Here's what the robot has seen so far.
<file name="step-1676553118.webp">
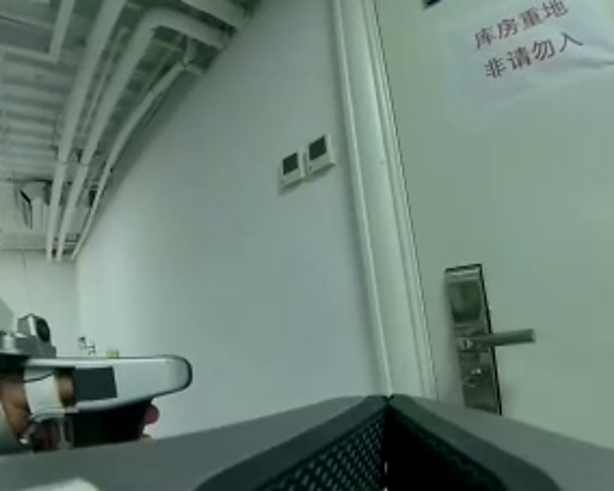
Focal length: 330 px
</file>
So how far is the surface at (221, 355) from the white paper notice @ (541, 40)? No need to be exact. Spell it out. Four feet.
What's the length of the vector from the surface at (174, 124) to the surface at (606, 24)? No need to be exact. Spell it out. Six feet.
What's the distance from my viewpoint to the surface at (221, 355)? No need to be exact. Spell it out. Four feet.
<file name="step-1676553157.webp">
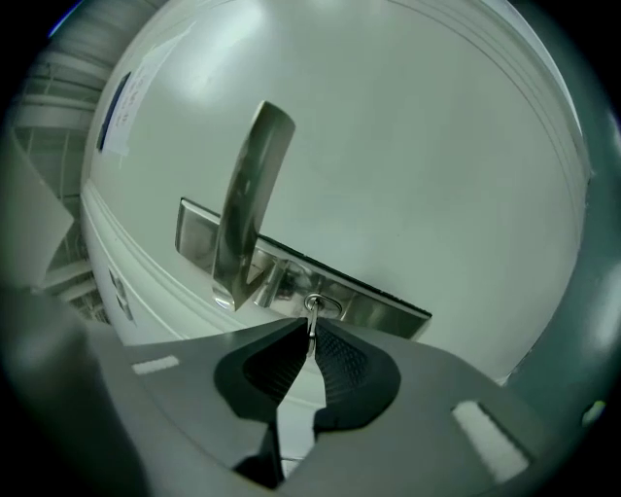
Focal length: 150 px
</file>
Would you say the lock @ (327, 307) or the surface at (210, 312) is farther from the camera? The surface at (210, 312).
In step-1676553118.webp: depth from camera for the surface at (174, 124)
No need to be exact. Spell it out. Five feet.
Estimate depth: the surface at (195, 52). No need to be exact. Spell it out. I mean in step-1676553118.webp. Four feet.
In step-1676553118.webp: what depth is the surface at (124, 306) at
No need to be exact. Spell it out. Eight feet.
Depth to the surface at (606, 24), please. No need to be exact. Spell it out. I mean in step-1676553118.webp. One foot.
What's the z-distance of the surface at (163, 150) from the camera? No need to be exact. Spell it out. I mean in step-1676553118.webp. Six feet.
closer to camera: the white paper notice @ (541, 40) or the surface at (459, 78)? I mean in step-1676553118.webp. The white paper notice @ (541, 40).
